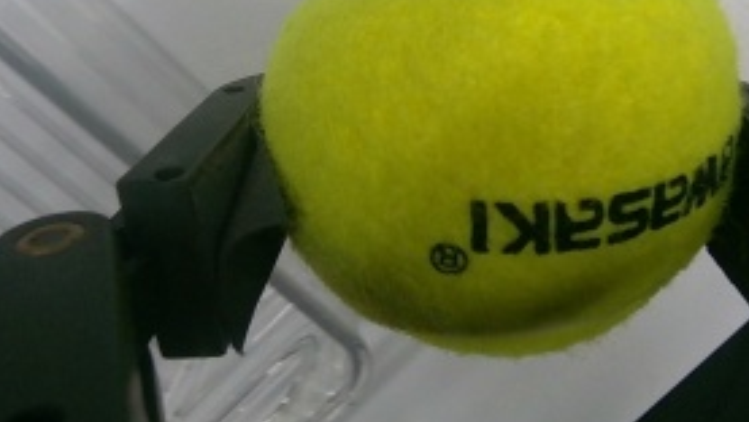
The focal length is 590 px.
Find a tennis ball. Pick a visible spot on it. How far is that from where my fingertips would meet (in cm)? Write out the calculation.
Where the fingertips would meet: at (488, 123), depth ≈ 10.8 cm
Tennis ball: at (498, 98), depth ≈ 5.4 cm
Forward = object depth − fingertip depth = 5.4 − 10.8 = -5.4 cm
Right of the fingertips ≈ -0.1 cm
Down from the fingertips ≈ 0.0 cm
Straight-line distance = √(forward² + right² + down²) = √((-5.4)² + (-0.1)² + 0.0²) = 5.4 cm
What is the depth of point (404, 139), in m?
0.06
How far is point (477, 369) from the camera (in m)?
0.20
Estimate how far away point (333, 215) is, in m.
0.06
